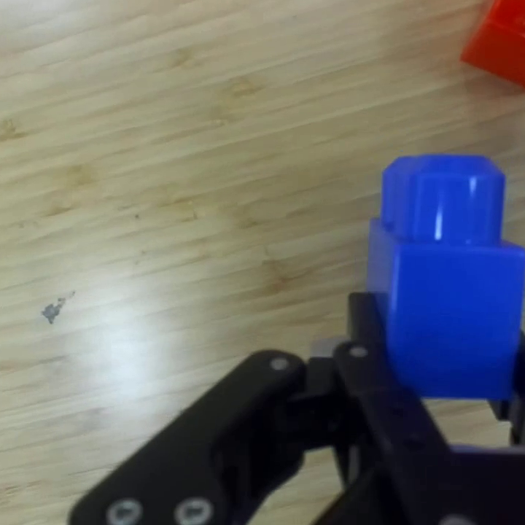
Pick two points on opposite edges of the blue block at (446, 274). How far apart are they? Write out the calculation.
True size ≈ 6.2 cm
Opposite edges: (441, 397), (451, 155)
Apparent size = sqrt((451 - 441)^2 + (397 - 155)^2) = 242 px
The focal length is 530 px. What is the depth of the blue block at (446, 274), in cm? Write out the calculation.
Depth = focal length * true size / apparent size = 530 * 6.2 / 242 = 13.6 cm
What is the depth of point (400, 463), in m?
0.083
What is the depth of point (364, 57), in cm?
19.2
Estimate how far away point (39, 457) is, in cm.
21.6
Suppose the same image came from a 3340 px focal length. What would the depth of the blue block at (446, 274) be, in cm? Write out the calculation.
Depth = focal length * true size / apparent size = 3340 * 6.2 / 242 = 85.6 cm
